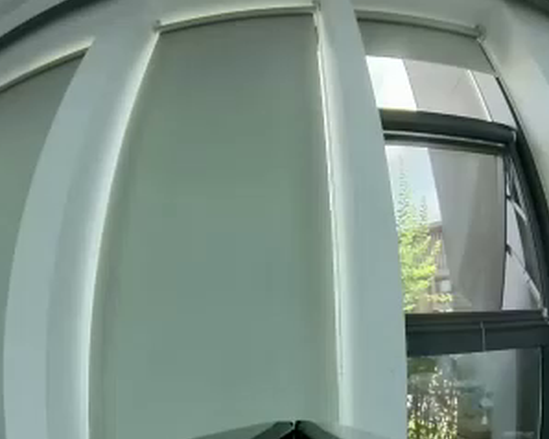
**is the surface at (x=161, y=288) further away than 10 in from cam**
Yes

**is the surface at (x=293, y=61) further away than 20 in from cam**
Yes

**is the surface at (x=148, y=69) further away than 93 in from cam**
No

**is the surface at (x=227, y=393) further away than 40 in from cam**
No

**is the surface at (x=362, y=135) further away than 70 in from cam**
No

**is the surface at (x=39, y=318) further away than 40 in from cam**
No

